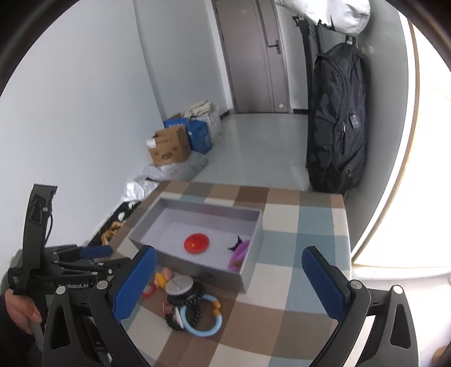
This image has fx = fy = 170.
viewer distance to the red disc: 27.3 centimeters
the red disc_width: 4.1 centimeters
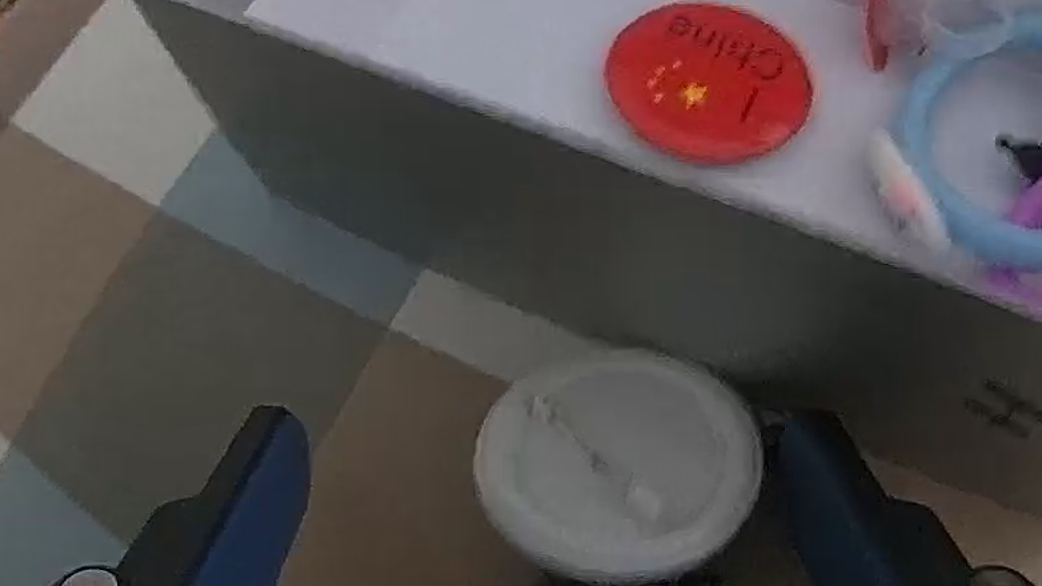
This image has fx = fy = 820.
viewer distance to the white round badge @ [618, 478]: 11.4 centimeters
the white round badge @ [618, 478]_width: 4.3 centimeters
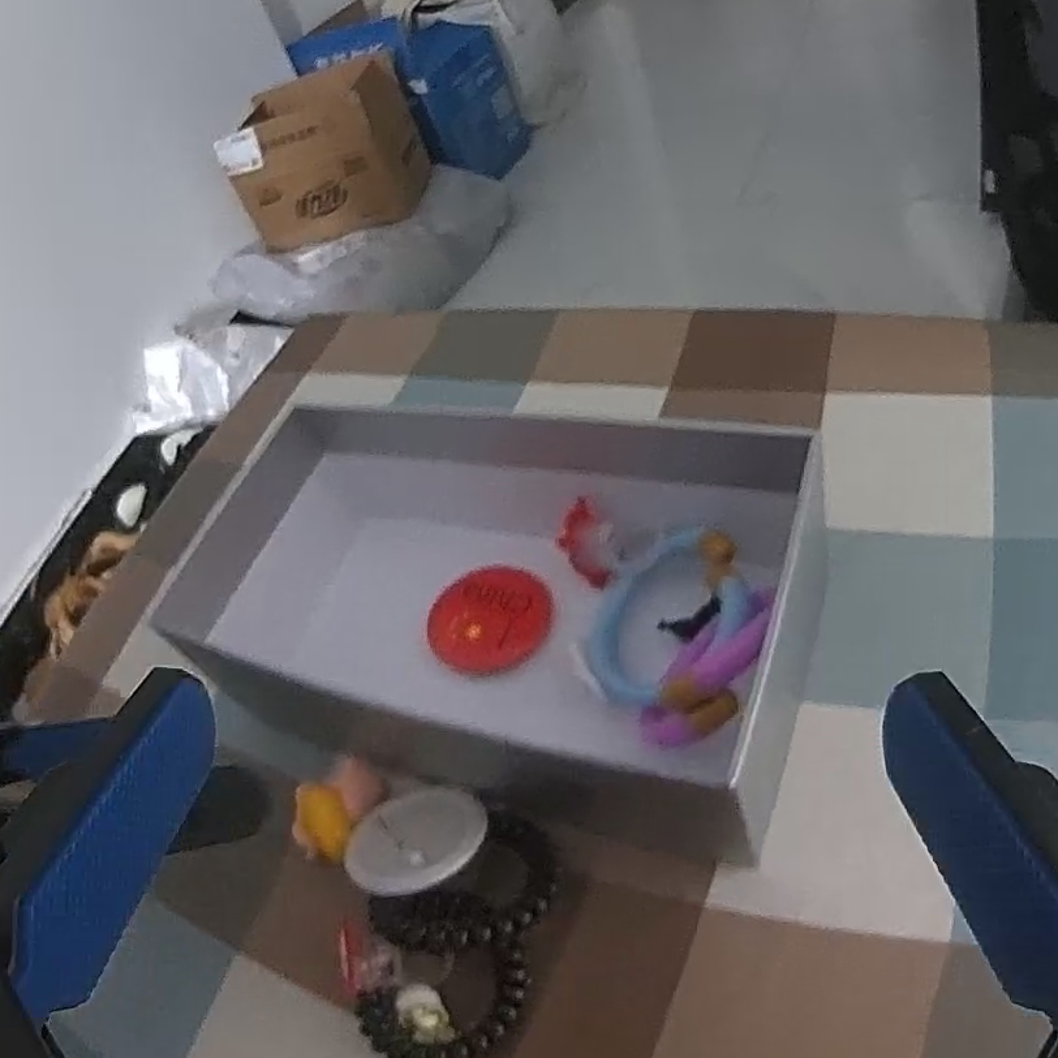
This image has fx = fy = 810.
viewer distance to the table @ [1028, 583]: 21.0 centimeters
